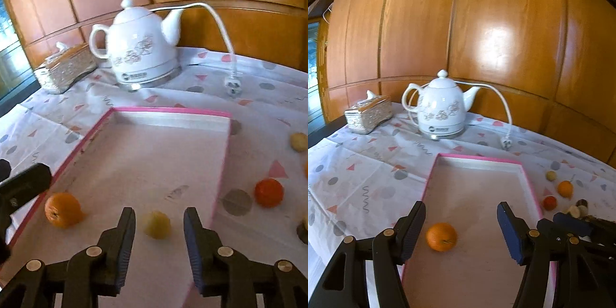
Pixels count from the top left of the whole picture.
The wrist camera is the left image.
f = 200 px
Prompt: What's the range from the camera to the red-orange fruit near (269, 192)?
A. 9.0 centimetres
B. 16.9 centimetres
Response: B.

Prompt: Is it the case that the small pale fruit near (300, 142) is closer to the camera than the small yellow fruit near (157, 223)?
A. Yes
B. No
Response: B.

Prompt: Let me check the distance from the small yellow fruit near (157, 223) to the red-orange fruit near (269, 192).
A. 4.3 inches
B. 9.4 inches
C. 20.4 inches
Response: A.

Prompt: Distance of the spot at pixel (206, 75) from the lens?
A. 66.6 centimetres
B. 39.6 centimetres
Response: B.

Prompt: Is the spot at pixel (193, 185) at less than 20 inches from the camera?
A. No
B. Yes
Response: B.

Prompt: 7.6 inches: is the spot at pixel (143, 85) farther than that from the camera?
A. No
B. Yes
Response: B.

